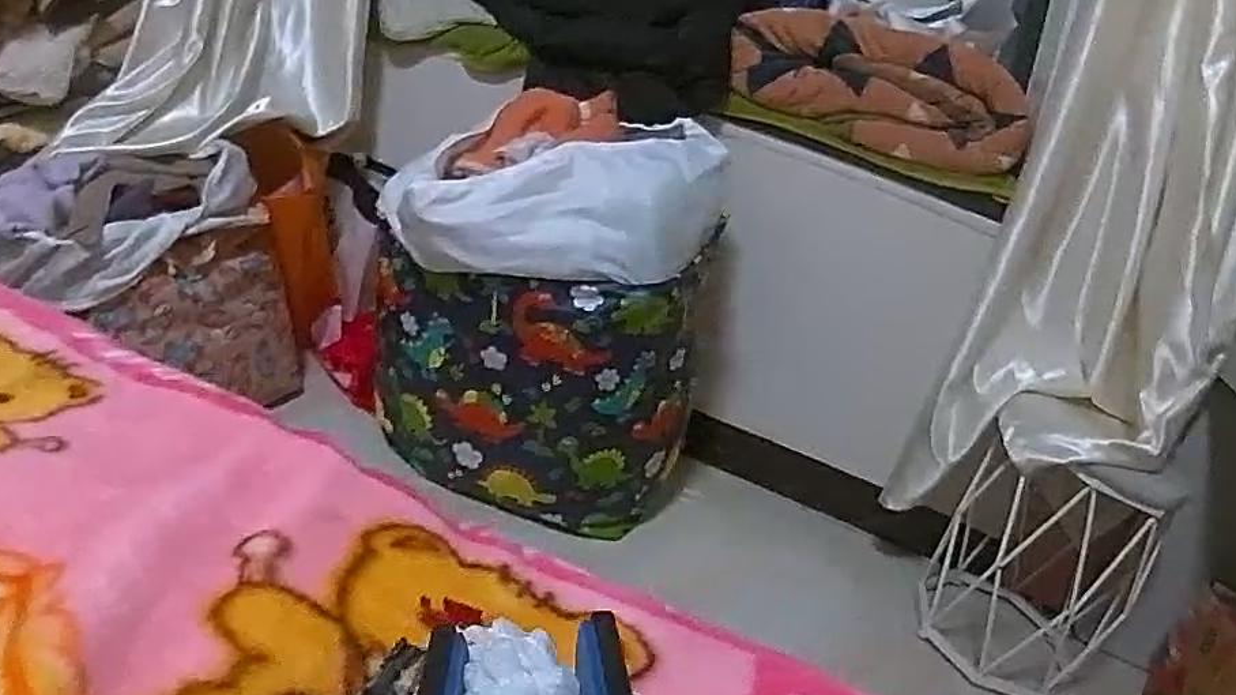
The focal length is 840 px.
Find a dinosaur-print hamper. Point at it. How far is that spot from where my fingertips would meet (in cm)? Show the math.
Where the fingertips would meet: at (511, 670), depth ≈ 13.1 cm
Dinosaur-print hamper: at (539, 401), depth ≈ 118.4 cm
Ahead = object depth − fingertip depth = 118.4 − 13.1 = 105.3 cm
Right of the fingertips ≈ 3.8 cm
Down from the fingertips ≈ -10.6 cm
Distance = √(ahead² + right² + down²) = √(105.3² + 3.8² + (-10.6)²) = 105.9 cm
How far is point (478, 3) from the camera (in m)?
1.518
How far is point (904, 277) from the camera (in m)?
1.293
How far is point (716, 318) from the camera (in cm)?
149.5
